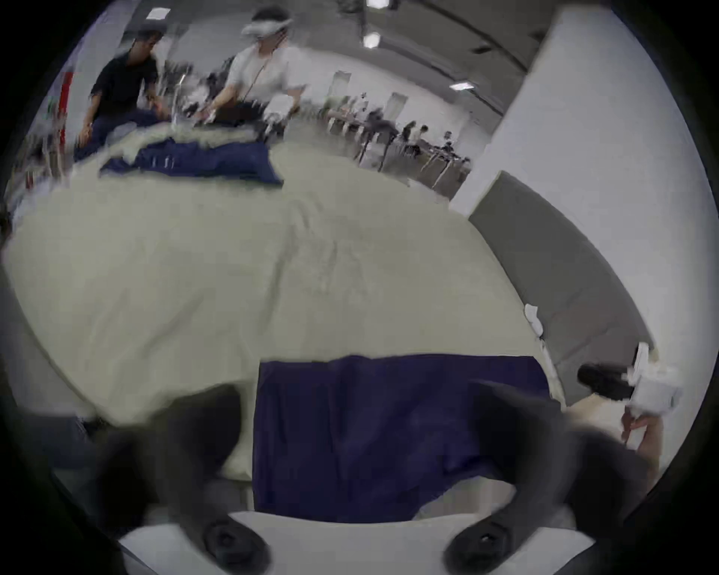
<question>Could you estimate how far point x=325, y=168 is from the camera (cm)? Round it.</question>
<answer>69</answer>
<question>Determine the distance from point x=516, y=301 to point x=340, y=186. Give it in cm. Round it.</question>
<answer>78</answer>
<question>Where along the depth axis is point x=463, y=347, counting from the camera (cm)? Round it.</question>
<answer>39</answer>
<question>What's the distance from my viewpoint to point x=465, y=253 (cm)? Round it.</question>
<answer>72</answer>
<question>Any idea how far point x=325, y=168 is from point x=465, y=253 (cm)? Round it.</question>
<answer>60</answer>
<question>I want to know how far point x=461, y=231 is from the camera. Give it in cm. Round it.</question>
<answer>89</answer>
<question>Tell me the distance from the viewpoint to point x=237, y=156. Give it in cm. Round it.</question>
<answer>41</answer>
